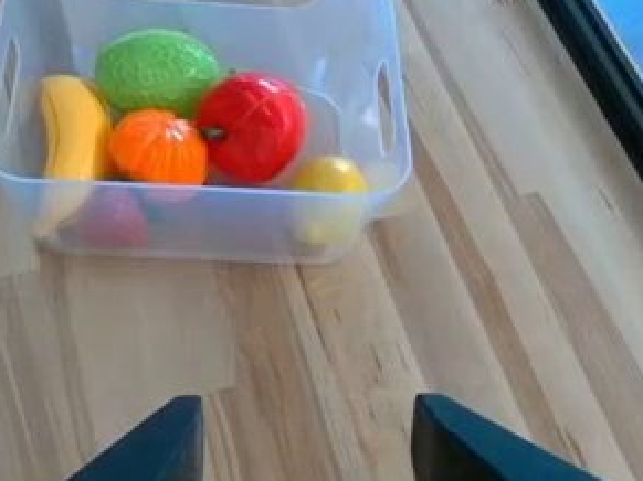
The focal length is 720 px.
At which pixel can you see the banana, and how far away, in meters? Return JSON.
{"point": [62, 133], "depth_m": 0.372}
